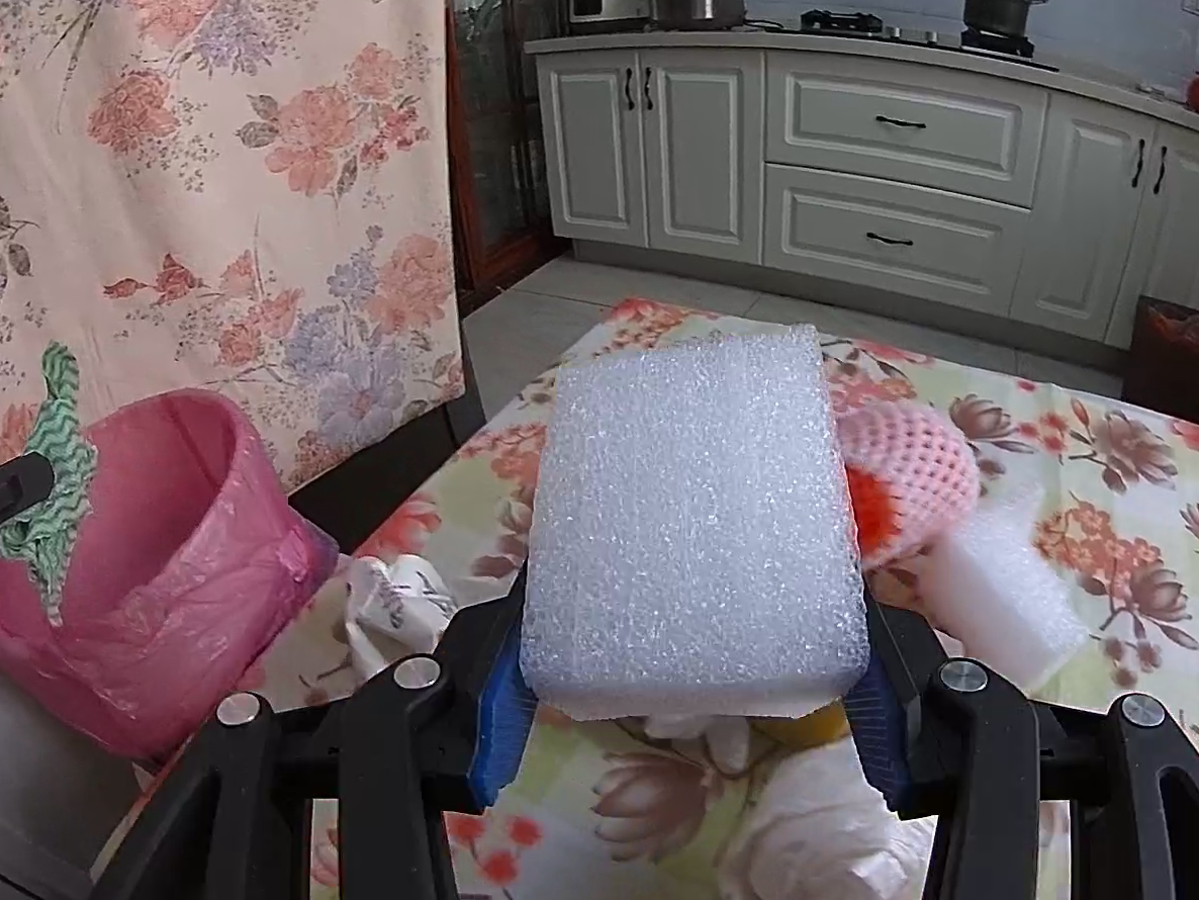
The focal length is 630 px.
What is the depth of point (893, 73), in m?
1.350
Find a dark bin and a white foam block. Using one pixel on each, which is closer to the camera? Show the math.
Dark bin: at (1181, 358), depth: about 114.0 cm
White foam block: at (693, 549), depth: about 9.5 cm
Compare the depths: 9.5 < 114.0
Closer: white foam block
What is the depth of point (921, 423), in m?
0.267
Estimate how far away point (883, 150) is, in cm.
147.8
